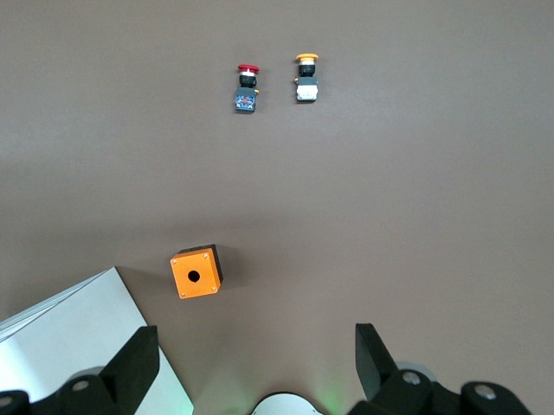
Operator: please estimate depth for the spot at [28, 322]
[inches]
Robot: 17.8 in
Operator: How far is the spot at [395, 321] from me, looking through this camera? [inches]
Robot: 26.6 in
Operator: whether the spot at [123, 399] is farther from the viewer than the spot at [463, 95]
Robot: no
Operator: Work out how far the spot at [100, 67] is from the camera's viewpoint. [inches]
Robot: 23.9 in
